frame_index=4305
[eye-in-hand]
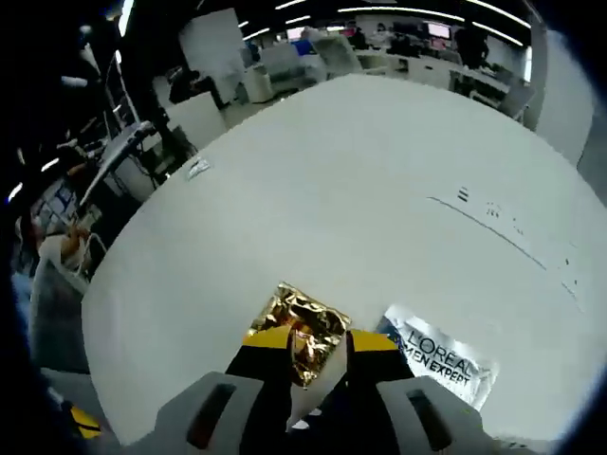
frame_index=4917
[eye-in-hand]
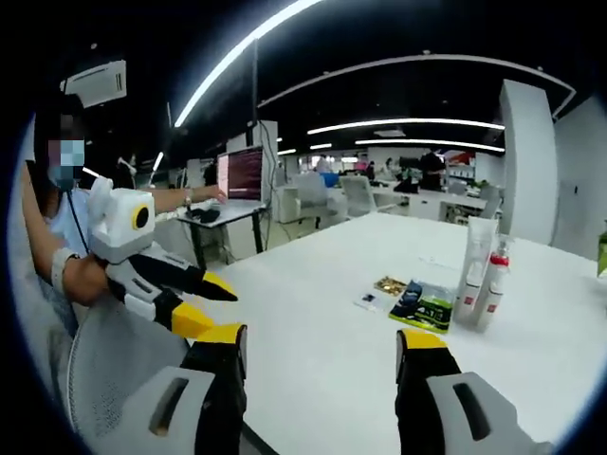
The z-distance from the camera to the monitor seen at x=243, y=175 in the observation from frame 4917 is 0.748 m.
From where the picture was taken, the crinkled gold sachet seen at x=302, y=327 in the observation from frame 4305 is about 0.131 m away.
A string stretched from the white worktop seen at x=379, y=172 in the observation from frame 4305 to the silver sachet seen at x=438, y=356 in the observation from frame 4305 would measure 0.206 m.
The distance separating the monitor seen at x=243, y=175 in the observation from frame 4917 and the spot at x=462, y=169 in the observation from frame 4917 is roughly 6.177 m.
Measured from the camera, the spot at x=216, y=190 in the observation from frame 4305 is 0.261 m away.
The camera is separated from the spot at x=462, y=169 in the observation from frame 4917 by 4.501 m.
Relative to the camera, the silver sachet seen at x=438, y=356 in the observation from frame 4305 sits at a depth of 0.105 m.
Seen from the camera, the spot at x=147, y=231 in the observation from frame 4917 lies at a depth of 0.155 m.
